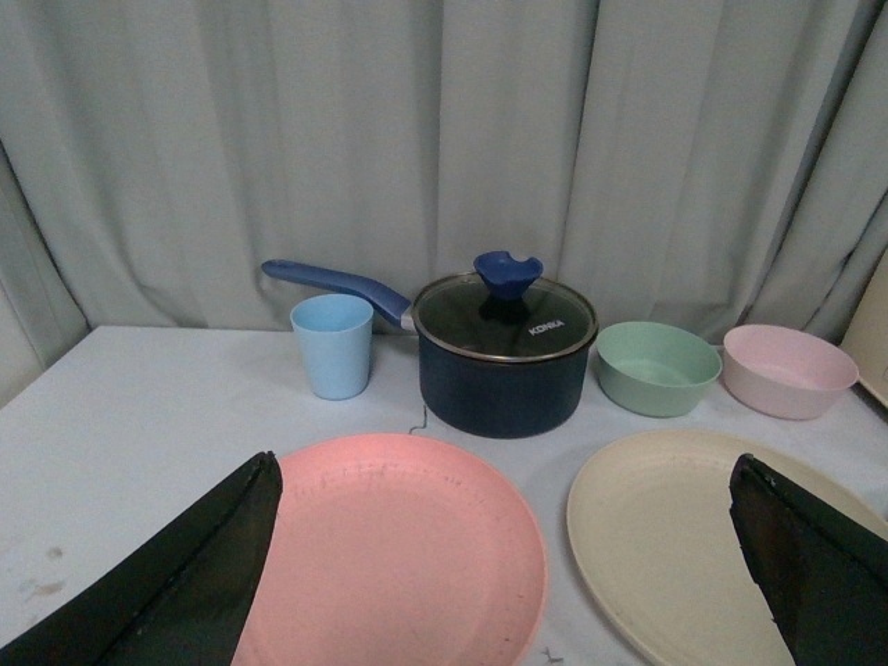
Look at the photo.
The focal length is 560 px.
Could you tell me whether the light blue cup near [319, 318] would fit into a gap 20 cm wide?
yes
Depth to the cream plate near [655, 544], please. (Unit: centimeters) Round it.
Approximately 40 cm.
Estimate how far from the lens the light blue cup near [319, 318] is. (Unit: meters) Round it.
I'd say 0.55 m.
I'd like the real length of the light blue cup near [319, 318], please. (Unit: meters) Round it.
It measures roughly 0.10 m.
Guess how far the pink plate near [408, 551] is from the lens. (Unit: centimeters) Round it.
39 cm.
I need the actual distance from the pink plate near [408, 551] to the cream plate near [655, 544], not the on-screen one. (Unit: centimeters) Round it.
Looks like 18 cm.
